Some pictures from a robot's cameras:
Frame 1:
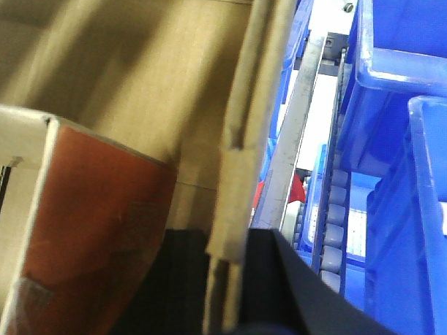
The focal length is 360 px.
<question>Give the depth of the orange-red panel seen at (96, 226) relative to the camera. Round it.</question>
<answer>16 centimetres</answer>
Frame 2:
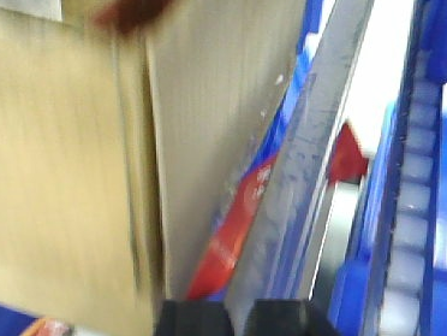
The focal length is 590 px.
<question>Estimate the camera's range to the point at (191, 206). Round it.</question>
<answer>31 centimetres</answer>
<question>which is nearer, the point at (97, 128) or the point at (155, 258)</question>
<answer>The point at (97, 128)</answer>
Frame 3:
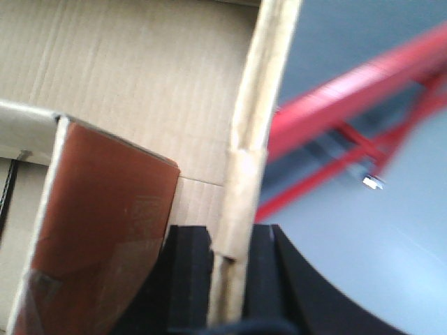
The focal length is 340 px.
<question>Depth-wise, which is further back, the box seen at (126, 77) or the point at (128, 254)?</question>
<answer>The box seen at (126, 77)</answer>
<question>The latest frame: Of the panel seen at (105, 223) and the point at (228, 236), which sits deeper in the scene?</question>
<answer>The panel seen at (105, 223)</answer>
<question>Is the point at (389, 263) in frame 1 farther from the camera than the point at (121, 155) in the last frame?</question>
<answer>Yes</answer>
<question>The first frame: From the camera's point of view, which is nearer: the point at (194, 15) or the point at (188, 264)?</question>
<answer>The point at (188, 264)</answer>
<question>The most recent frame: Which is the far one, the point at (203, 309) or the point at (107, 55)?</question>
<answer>The point at (107, 55)</answer>
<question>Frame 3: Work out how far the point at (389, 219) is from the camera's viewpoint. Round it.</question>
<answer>106 centimetres</answer>
